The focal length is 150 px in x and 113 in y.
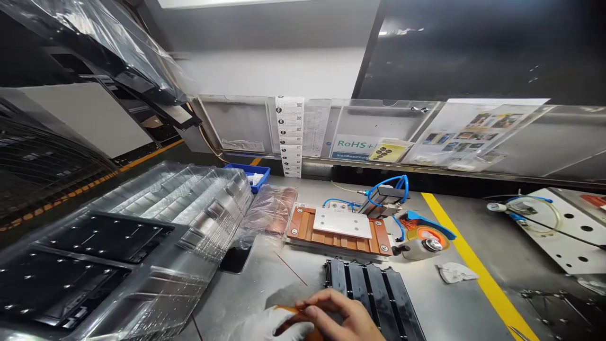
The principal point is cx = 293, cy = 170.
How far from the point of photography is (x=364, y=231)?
44.3 cm

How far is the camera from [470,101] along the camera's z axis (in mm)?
403

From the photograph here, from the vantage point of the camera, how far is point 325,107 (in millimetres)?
481

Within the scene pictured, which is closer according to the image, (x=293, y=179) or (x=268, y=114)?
(x=268, y=114)

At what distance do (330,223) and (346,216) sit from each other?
0.212 ft

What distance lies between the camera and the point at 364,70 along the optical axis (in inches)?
16.06

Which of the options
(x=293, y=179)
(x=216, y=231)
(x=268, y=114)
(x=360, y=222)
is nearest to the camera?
(x=216, y=231)

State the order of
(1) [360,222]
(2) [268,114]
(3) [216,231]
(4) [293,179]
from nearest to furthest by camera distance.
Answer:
(3) [216,231]
(1) [360,222]
(2) [268,114]
(4) [293,179]

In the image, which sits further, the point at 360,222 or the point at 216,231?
the point at 360,222

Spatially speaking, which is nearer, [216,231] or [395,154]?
[216,231]

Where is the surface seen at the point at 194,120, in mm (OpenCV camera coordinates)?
(-354, -240, 536)

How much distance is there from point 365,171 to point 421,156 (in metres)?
0.48

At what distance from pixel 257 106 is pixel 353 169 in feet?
2.76

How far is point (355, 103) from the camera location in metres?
0.45

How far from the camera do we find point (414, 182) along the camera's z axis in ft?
4.90

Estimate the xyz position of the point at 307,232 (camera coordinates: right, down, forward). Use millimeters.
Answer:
(45, 255, 468)

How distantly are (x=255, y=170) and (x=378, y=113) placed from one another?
1.949 ft

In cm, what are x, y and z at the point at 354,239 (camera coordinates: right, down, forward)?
(18.6, 27.3, 45.3)

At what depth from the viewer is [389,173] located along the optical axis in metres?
1.04

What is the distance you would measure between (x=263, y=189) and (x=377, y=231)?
47.5cm

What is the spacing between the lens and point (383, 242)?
0.44 metres

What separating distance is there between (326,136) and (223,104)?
16.37 inches

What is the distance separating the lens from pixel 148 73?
12.93 inches
